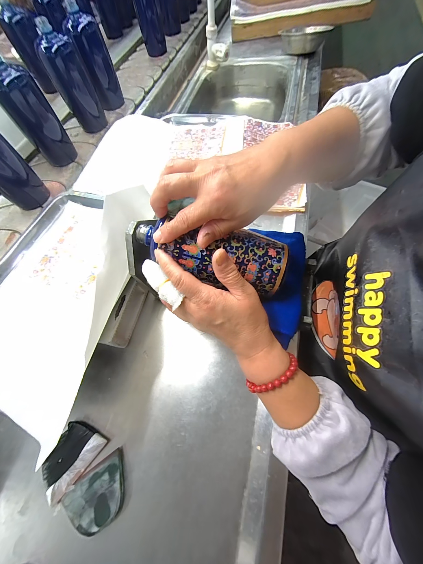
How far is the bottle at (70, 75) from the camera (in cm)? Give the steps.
Edge pixels: (37, 16), (99, 131)
Physical size ≈ 33.1 cm
Size in pixels = sqrt((99 - 37)^2 + (131 - 16)^2) = 131 px
Focal length ≈ 200 px
Depth = focal length * physical size / size in pixels = 200 * 33.1 / 131 = 50.5 cm
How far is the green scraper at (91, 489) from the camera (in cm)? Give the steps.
Edge pixels: (60, 503), (123, 454)
Physical size ≈ 9.8 cm
Size in pixels = sqrt((123 - 60)^2 + (503 - 454)^2) = 80 px
Depth = focal length * physical size / size in pixels = 200 * 9.8 / 80 = 24.5 cm
